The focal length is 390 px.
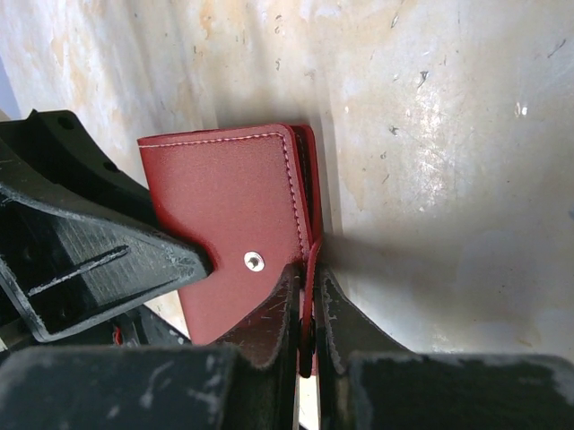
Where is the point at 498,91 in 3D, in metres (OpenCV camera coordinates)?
(0.049, -0.029, 0.086)

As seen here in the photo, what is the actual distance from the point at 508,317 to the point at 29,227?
0.632ft

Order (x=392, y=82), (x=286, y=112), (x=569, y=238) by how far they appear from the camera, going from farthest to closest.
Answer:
(x=286, y=112) → (x=392, y=82) → (x=569, y=238)

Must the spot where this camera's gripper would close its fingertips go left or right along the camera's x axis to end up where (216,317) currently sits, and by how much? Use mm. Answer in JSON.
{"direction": "left", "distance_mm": 42}

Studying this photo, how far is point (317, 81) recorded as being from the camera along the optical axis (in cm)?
13.0

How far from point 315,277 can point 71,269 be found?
0.382 ft

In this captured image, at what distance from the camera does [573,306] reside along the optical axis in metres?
0.086

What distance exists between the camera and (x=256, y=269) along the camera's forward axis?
0.161 m

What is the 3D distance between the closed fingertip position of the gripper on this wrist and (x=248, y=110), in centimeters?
7.2

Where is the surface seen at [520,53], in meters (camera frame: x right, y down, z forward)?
(0.051, -0.036, 0.080)

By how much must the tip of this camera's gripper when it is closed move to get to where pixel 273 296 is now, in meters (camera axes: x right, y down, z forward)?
(-0.013, 0.001, -0.041)

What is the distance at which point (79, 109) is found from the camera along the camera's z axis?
364 millimetres

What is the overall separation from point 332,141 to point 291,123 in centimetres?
2.1

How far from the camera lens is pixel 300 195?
0.453ft

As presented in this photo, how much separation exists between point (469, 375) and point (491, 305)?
0.084 metres

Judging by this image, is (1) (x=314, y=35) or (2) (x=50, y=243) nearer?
(1) (x=314, y=35)

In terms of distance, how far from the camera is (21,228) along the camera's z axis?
0.588 ft

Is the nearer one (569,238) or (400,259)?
(569,238)

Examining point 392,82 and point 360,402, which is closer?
point 360,402

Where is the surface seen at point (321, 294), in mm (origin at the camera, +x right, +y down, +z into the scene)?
(10, 22, 109)

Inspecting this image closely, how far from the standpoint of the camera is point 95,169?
201mm

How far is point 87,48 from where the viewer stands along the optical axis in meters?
0.300

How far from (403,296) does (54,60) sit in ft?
1.311

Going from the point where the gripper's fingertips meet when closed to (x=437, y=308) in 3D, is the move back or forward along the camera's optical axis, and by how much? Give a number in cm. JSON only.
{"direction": "back", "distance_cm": 3.1}

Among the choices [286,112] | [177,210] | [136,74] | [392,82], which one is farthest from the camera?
[136,74]

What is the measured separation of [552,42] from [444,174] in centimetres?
3.9

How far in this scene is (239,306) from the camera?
0.569 ft
